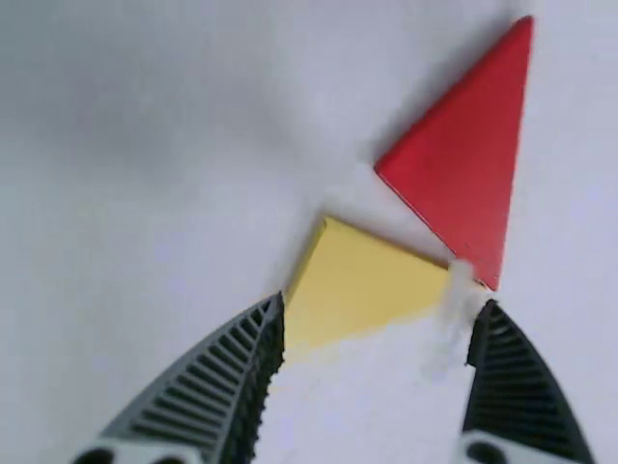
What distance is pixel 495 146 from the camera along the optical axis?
5.99 inches

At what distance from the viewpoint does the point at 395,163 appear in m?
0.154

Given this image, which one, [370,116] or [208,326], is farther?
[208,326]

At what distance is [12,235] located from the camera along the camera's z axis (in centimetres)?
16.7

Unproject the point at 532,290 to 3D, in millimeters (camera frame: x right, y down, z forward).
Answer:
(89, 23, 175)

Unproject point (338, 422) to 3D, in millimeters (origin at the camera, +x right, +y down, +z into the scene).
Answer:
(13, 87, 199)

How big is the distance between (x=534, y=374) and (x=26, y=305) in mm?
183

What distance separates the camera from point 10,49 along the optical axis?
0.146 m

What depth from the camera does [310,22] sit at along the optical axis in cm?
14.3

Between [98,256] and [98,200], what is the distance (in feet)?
0.075

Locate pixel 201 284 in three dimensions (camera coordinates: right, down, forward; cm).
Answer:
(-4.3, 2.1, 17.4)

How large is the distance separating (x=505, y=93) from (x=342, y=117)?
5.4 centimetres

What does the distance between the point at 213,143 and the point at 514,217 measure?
0.114 m

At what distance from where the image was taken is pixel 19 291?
17.5cm

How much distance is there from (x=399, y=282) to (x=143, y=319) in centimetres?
10.5

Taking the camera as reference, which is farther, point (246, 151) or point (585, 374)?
point (585, 374)

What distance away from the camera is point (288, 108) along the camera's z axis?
15.1 centimetres

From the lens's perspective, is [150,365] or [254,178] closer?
[254,178]

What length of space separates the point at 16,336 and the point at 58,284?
1.34 inches

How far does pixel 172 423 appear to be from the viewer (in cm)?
8.3

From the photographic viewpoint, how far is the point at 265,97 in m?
0.150
